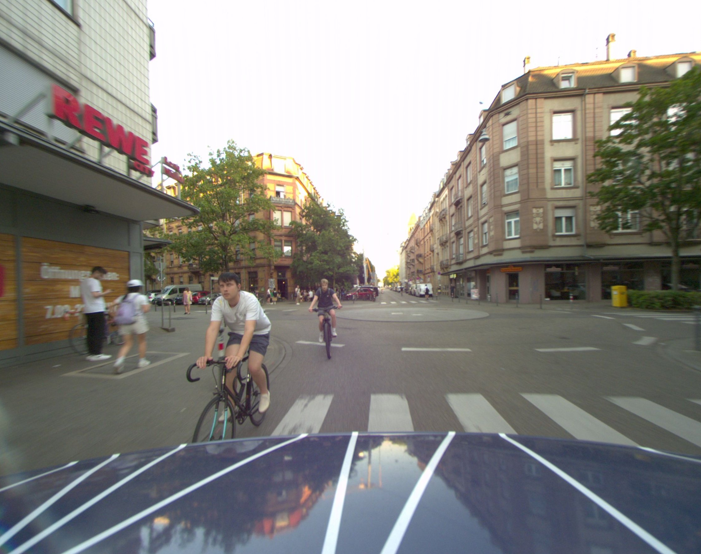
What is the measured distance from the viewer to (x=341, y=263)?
102 ft

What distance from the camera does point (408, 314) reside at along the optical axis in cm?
1422

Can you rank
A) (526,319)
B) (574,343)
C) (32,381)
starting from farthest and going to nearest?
(526,319), (574,343), (32,381)

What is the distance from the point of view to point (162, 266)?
2122 cm

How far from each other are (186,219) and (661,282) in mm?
32958

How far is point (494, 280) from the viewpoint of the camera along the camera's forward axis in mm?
23340

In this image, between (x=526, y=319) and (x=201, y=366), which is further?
(x=526, y=319)

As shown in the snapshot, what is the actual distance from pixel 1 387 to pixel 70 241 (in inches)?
128

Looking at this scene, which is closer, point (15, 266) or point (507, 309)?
point (15, 266)

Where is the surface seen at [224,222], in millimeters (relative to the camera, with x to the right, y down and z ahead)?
(-13496, -5845, 31361)

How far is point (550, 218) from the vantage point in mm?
20987

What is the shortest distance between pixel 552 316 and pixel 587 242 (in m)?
11.3

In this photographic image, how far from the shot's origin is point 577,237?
68.0ft

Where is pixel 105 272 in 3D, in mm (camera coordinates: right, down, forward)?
(-6199, -92, 7391)

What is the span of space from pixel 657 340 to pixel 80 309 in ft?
47.5

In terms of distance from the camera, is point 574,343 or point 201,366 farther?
point 574,343

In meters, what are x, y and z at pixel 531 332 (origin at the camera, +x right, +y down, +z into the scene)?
(6.08, 1.89, 9.42)

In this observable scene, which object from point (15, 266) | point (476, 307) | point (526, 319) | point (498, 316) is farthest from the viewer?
point (476, 307)

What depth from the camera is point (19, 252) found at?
5.69 metres

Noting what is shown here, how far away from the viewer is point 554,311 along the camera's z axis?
1677 cm

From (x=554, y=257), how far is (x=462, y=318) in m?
12.8

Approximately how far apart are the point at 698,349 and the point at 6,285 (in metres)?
13.9

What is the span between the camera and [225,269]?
39.0m
